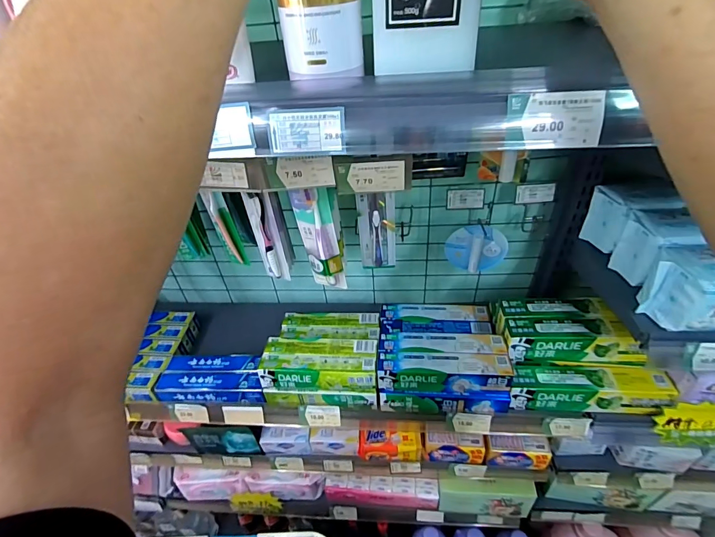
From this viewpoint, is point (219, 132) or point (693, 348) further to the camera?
point (693, 348)

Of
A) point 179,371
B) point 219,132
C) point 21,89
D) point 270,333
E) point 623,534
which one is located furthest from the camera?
point 623,534

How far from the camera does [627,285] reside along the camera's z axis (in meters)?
0.53

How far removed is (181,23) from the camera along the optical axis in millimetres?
135

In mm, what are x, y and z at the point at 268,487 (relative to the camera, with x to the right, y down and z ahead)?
(-222, 546, 959)

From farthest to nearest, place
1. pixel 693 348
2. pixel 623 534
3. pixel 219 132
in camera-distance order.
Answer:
pixel 623 534 → pixel 693 348 → pixel 219 132

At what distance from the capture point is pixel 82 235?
4.85 inches

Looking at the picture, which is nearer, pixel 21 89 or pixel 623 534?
pixel 21 89

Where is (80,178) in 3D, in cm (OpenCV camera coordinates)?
(-8.7, -2.8, 12.0)

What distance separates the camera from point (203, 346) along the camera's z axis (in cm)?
79.0

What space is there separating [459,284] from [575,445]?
0.37 meters

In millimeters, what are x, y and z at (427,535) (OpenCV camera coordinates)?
(196, 747, 1075)

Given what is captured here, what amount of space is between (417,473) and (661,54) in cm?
79.4

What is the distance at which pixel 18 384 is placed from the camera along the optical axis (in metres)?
0.12

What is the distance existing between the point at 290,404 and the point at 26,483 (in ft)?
1.82

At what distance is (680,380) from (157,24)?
737 mm

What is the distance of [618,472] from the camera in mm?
743

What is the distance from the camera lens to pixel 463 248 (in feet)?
2.27

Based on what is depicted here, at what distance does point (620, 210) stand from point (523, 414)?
0.34 m

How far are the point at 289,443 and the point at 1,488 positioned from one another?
0.73 meters

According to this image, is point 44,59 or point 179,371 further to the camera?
point 179,371

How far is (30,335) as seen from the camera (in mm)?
116

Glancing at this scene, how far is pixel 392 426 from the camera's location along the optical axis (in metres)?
0.75
